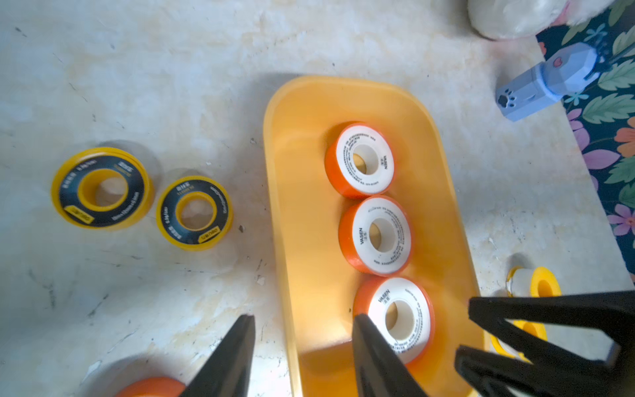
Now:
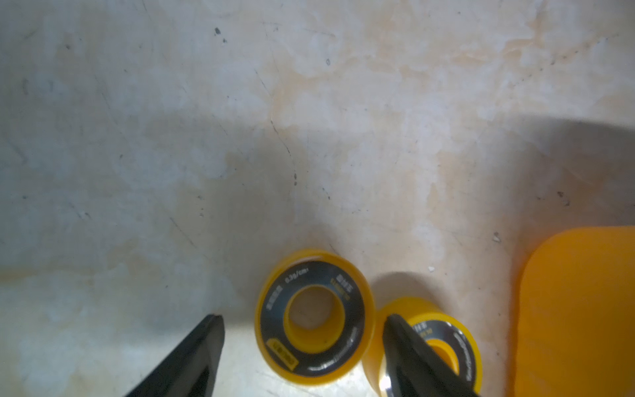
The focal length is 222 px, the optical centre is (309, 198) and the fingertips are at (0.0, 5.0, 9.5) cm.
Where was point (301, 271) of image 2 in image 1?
[90, 162]
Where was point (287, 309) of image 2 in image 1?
[80, 186]
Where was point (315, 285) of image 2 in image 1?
[102, 169]
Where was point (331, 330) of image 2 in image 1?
[121, 197]
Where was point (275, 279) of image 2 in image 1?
[69, 169]
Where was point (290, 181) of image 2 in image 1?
[89, 119]
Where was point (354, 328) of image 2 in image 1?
[136, 192]
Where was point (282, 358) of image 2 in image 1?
[79, 217]
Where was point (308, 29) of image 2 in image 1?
[94, 28]
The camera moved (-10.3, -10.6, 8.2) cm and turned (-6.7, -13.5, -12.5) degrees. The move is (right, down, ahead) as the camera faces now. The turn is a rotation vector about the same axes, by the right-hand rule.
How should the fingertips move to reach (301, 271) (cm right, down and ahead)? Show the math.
Match in image 1: (90, 162)
Lens distortion: small
With the camera's turn undone = (90, 162) rotated by (6.7, 13.5, 12.5) degrees = (183, 108)
Parallax in y = 108 − 271 = -163 px
Pixels from centre = 108 − 198 = -90 px
Depth = (focal length × move down − pixels from centre × move ahead) ÷ parallax = (222 × (-10.6) − (-90) × 8.2) ÷ (-163) = (-2353.2 − (-738)) ÷ (-163) = -1615.2 ÷ (-163) = 9.9 cm
Right of the camera ≈ -0.3 cm
Down from the camera ≈ 3.0 cm
From the fingertips = (right, down, depth) − fingertips = (-0.3, 3.0, 9.9) − (0.0, 5.0, 9.5) = (-0.3, -2.0, 0.4) cm
Is that point where the fingertips would close? maybe
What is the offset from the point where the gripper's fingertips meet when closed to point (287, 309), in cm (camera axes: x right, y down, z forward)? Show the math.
Match in image 1: (80, 186)
Lens distortion: small
With the camera's turn undone = (80, 186) rotated by (6.7, 13.5, 12.5) degrees = (173, 127)
Parallax in y = 127 − 309 = -182 px
Pixels from centre = 127 − 198 = -71 px
Depth = (focal length × move down − pixels from centre × move ahead) ÷ parallax = (222 × (-10.6) − (-71) × 8.2) ÷ (-182) = (-2353.2 − (-582.2)) ÷ (-182) = -1771 ÷ (-182) = 9.7 cm
Right of the camera ≈ -0.9 cm
Down from the camera ≈ 4.5 cm
From the fingertips = (right, down, depth) − fingertips = (-0.9, 4.5, 9.7) − (0.0, 5.0, 9.5) = (-0.9, -0.5, 0.2) cm
Is that point where the fingertips would close? yes
